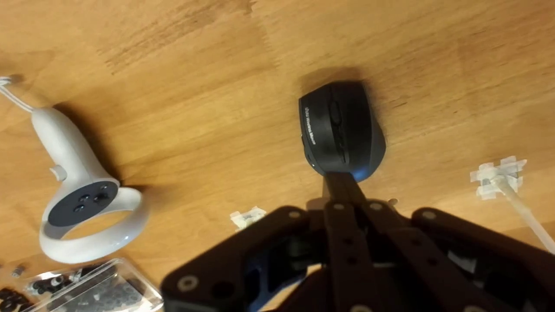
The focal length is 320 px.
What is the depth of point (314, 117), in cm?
25.3
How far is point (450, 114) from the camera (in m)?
0.271
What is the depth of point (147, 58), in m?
0.257
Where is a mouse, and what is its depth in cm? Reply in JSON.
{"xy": [341, 133], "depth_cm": 25.3}
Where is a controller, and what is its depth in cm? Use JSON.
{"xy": [91, 196], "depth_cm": 31.0}
